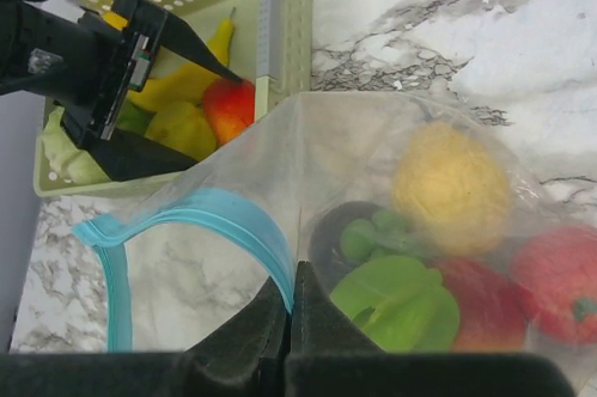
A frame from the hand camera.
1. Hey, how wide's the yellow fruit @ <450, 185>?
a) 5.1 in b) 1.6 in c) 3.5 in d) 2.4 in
c) 3.5 in
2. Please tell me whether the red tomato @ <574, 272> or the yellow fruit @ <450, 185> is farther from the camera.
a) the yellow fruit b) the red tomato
a) the yellow fruit
